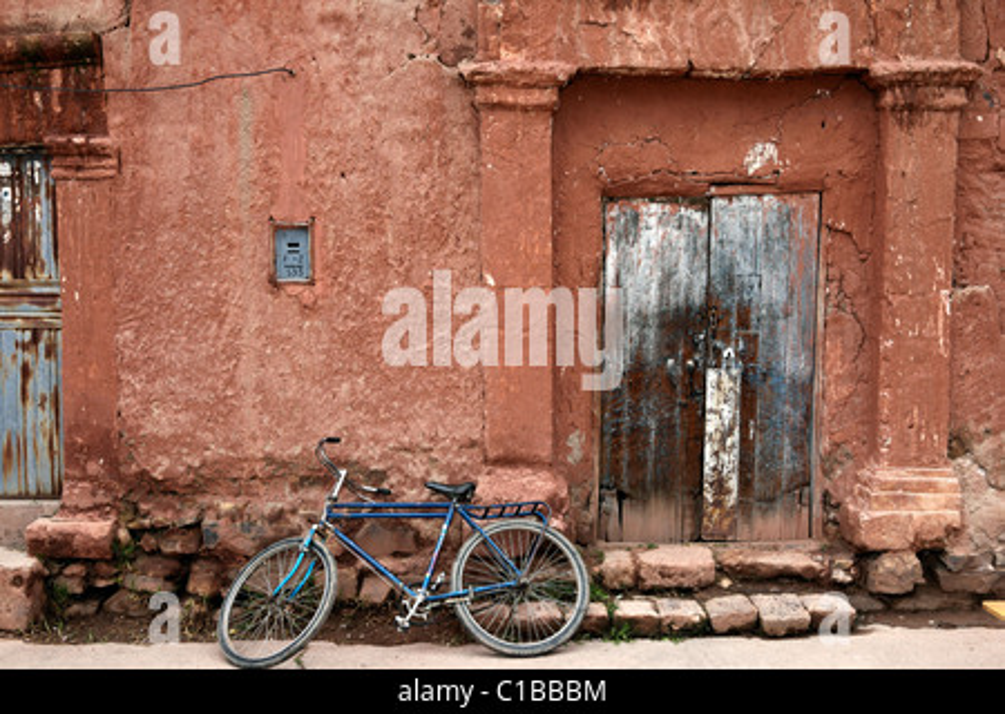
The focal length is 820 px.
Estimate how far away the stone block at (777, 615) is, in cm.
425.8
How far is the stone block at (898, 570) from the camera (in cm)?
451.2
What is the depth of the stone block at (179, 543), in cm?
463.3
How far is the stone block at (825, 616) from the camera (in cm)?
434.0
